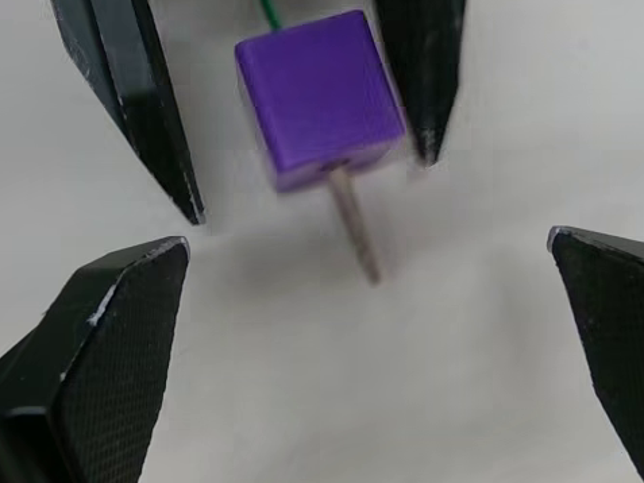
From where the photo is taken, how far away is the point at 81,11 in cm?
9.8

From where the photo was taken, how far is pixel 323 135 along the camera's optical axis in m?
0.111

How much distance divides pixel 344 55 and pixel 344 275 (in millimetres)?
54

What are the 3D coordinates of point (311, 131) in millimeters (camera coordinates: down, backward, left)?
(-23, -111, 2)

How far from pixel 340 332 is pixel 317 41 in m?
0.070

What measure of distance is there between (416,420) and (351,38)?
3.60 inches

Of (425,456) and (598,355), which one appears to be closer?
(598,355)

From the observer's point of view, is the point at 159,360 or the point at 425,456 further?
the point at 425,456

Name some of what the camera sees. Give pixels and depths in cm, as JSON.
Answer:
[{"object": "purple block", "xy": [320, 96], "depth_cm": 11.1}]

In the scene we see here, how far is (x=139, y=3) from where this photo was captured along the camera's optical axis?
4.12 inches

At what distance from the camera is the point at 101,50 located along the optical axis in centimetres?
10.0

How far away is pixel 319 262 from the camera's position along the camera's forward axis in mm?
136

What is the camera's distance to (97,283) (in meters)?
0.071

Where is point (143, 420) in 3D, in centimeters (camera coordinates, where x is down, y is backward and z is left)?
(2.7, -8.0, 2.7)

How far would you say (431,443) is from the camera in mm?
130

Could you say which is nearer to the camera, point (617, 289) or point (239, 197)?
point (617, 289)

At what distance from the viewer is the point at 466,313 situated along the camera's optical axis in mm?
134

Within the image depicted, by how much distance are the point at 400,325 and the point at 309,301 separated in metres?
0.024
